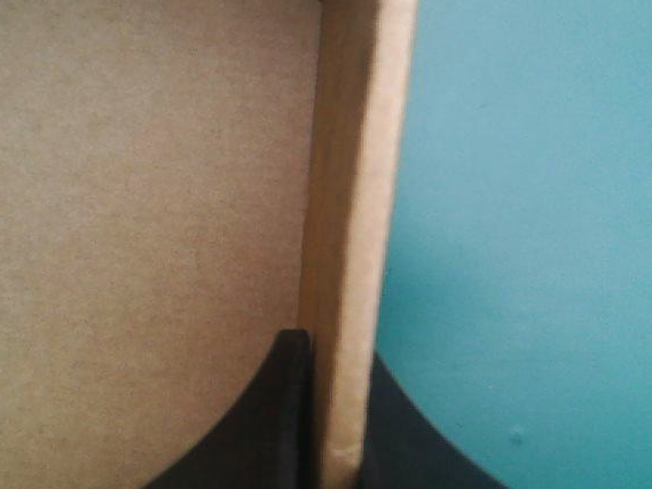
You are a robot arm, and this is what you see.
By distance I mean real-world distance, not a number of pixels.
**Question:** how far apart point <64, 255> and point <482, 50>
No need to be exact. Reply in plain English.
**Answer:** They're about 14 cm apart.

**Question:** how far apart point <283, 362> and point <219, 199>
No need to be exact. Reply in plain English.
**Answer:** They're about 7 cm apart.

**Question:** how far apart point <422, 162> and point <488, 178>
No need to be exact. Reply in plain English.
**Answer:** They're about 2 cm apart.

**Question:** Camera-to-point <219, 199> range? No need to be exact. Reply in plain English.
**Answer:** That's 16 cm.

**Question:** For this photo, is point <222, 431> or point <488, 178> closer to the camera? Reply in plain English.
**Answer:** Point <222, 431> is closest.

